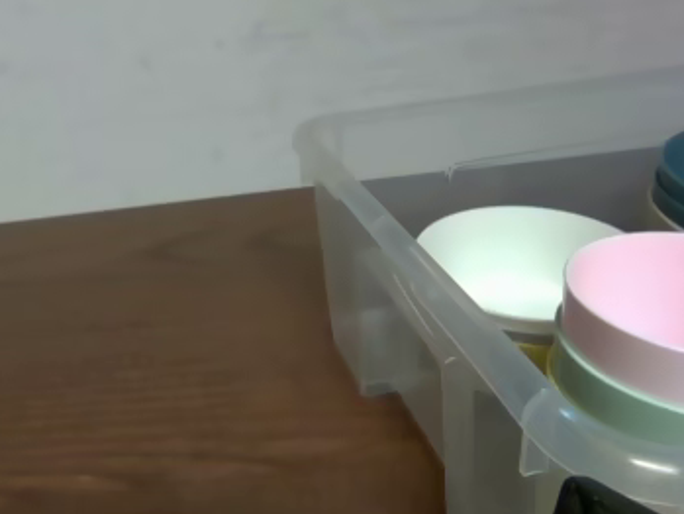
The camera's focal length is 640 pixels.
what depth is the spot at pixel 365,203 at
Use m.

0.269 metres

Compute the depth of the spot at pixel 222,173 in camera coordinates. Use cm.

59.1 centimetres

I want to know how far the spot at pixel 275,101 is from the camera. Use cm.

57.1 centimetres

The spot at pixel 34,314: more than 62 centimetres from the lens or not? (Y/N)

N

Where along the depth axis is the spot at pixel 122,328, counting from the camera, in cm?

41.9 centimetres

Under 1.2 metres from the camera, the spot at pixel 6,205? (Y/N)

Y

